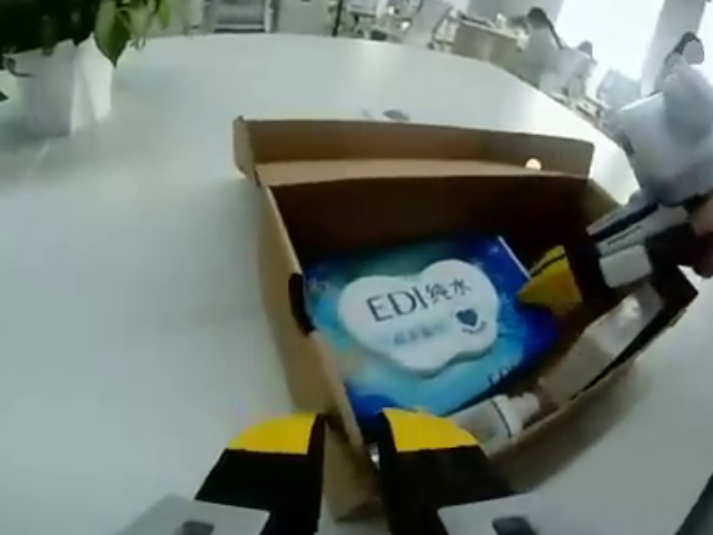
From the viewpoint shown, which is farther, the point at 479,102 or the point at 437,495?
the point at 479,102

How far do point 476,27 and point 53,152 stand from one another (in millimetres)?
3934

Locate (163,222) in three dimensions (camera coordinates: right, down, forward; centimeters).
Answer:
(-16.1, -3.6, 27.6)

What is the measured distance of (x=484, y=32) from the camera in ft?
10.399

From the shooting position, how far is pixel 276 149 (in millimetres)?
320

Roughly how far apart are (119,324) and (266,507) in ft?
0.637

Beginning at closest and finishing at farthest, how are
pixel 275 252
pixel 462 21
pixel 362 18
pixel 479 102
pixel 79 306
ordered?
pixel 275 252
pixel 79 306
pixel 479 102
pixel 462 21
pixel 362 18

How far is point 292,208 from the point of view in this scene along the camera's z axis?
20.1cm

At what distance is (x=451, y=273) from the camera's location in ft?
0.818

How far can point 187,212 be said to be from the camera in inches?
11.45

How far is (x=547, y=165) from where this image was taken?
1.111 ft

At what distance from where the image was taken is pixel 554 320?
0.238 metres

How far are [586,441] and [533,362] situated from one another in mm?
75

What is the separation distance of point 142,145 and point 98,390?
29.5 cm

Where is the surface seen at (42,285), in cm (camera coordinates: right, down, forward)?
(-23.7, 1.8, 20.5)

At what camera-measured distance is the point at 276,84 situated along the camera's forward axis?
541mm

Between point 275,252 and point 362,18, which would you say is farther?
point 362,18

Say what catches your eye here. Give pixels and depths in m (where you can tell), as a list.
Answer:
- white desk (46, 340): 0.179 m
- potted plant (63, 9)
